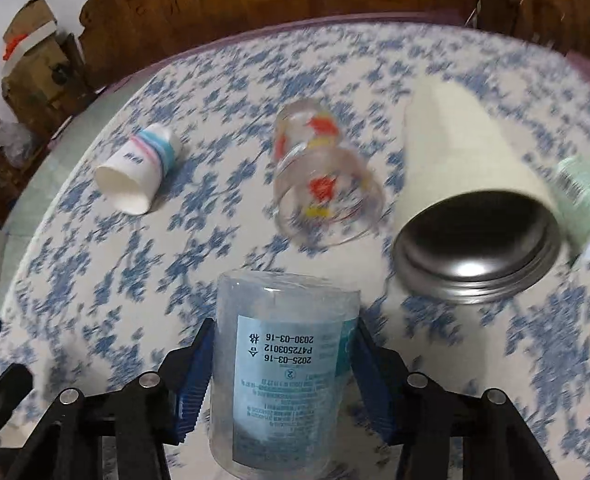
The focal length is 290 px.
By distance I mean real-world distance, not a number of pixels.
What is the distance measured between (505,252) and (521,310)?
40mm

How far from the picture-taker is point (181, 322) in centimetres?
18.6

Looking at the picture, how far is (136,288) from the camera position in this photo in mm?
213

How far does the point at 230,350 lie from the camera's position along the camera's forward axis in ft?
0.284

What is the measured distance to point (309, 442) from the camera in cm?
8.4

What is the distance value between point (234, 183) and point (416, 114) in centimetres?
16.5

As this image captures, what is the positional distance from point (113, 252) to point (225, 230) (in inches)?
5.19

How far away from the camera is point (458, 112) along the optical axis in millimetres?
128

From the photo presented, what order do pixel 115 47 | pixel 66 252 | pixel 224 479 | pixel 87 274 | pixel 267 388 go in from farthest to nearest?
pixel 115 47 > pixel 66 252 > pixel 87 274 > pixel 224 479 > pixel 267 388

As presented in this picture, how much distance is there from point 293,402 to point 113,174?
10.11 inches

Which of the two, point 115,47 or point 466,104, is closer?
point 466,104

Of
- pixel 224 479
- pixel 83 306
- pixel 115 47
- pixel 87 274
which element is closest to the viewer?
pixel 224 479

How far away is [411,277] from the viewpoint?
0.147 metres

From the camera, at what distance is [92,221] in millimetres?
289

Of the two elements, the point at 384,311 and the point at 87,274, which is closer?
the point at 384,311

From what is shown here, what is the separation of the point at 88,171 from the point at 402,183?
473mm

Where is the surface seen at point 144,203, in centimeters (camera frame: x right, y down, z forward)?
(-14.7, -3.7, 25.1)

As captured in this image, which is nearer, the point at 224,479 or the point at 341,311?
the point at 341,311

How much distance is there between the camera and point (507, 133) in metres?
0.213

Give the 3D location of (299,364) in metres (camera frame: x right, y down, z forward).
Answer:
(0.002, 0.038, 0.082)

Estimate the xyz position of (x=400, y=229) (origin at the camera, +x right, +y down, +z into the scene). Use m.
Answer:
(0.044, -0.005, 0.114)

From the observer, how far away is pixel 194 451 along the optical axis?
13.2cm

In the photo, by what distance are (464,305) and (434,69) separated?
0.318 metres
